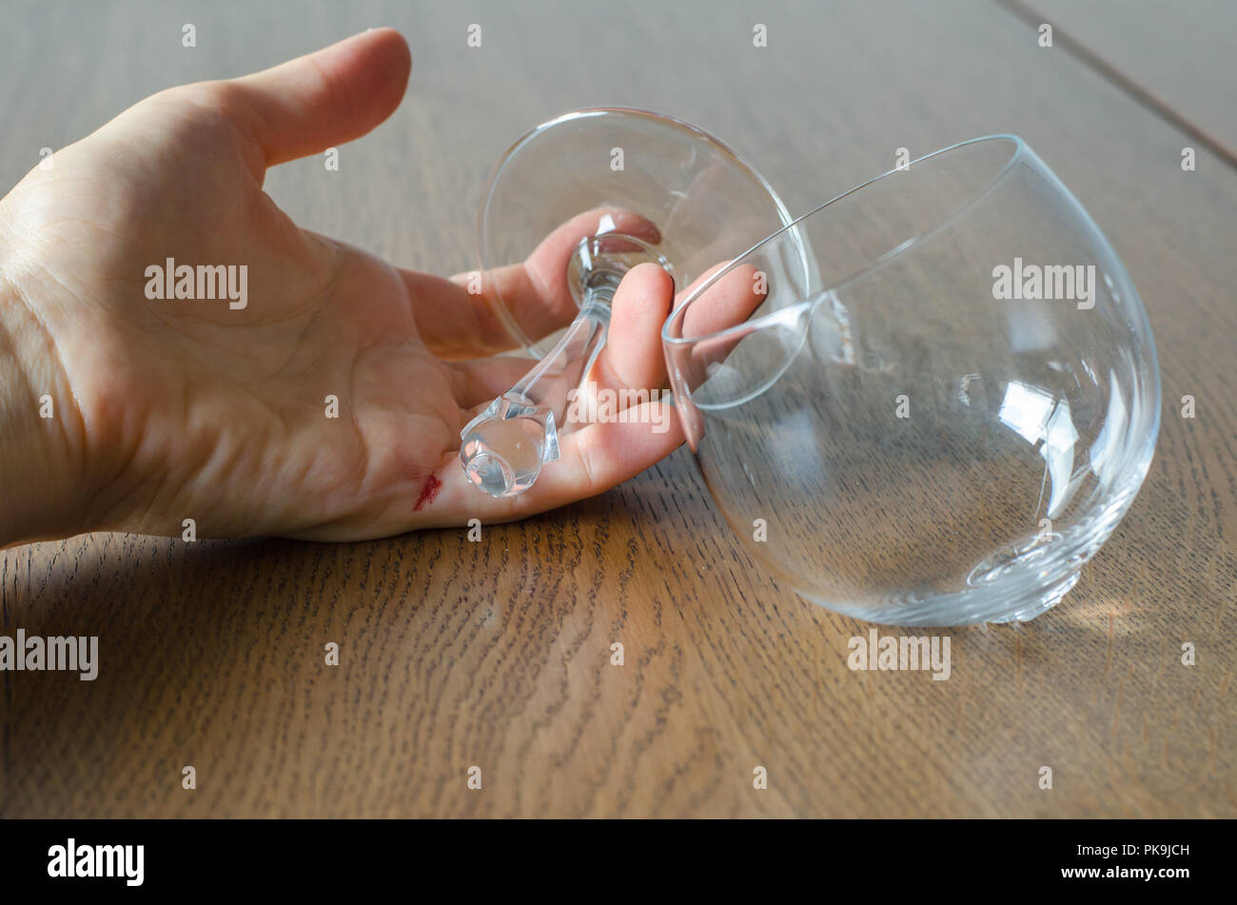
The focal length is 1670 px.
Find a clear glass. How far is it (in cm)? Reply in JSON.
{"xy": [926, 392], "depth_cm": 35.8}
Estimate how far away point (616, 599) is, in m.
0.392
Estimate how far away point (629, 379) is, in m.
0.442
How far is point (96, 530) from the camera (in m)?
0.410
